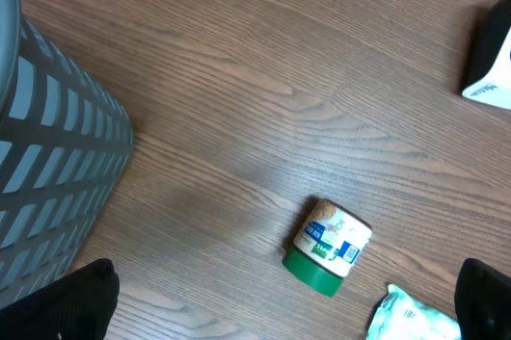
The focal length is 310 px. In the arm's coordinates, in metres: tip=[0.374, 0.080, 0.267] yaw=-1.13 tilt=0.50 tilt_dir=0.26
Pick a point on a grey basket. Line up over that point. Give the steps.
Grey basket: at (47, 147)
Going straight down, the gripper lands at: (246, 203)
Offset right in the picture ≈ -0.107 m
Offset up in the picture ≈ 0.045 m
Picture right, in the arm's axes = (cos(yaw), sin(yaw)) = (cos(-1.13), sin(-1.13)) = (0.427, -0.904)
Picture up, in the arm's axes = (-sin(yaw), cos(yaw)) = (0.904, 0.427)
Move = offset right × picture right + offset up × picture up = -0.107 × (0.427, -0.904) + 0.045 × (0.904, 0.427) = (-0.005, 0.116) m
Goal = tip + move = (0.374, 0.080) + (-0.005, 0.116) = (0.369, 0.196) m
Length of the move = √((-0.005)² + 0.116²) = 0.116 m
Lined up already (within 0.02 m)? 0.116 ≥ 0.02, so no
